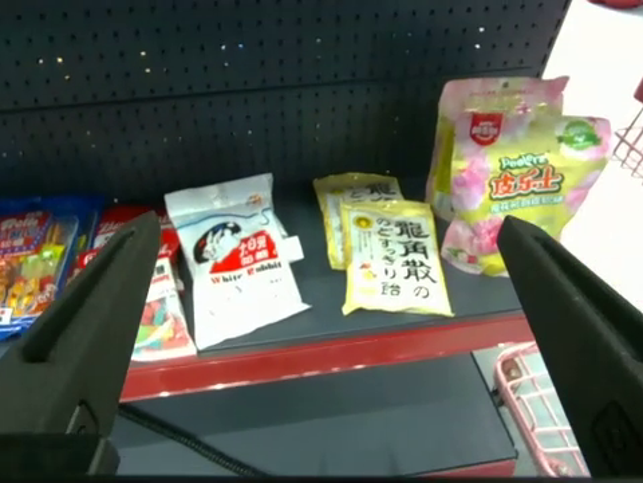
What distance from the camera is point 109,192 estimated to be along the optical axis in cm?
63.6

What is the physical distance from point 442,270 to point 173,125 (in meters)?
0.410

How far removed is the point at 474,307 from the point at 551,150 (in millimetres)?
199

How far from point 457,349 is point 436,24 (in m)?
0.413

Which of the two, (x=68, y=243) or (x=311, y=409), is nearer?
(x=68, y=243)

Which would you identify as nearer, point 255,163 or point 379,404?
point 255,163

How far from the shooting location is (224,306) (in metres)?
0.505

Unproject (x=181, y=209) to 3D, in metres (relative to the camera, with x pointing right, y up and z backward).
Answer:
(-0.184, 0.041, -0.568)

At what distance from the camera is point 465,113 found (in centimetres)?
50.2

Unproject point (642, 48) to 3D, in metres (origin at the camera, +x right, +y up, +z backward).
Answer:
(1.814, 1.090, -2.602)

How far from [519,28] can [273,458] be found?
2.539 feet

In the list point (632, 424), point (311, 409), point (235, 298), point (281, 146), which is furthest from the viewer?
point (311, 409)

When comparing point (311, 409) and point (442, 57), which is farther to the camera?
point (311, 409)

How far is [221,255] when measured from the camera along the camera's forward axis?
53.3 centimetres

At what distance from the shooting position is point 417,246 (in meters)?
0.584

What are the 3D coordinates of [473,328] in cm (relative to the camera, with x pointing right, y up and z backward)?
(18.3, -10.5, -54.1)

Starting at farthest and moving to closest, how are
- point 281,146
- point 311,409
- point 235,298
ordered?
point 311,409 > point 281,146 > point 235,298

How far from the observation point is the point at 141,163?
61.7 centimetres

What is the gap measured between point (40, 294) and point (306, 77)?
0.424 m

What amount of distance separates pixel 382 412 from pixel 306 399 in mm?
148

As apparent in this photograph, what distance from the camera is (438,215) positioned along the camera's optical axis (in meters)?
0.651

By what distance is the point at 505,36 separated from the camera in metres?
0.609

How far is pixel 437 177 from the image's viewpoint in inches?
23.92
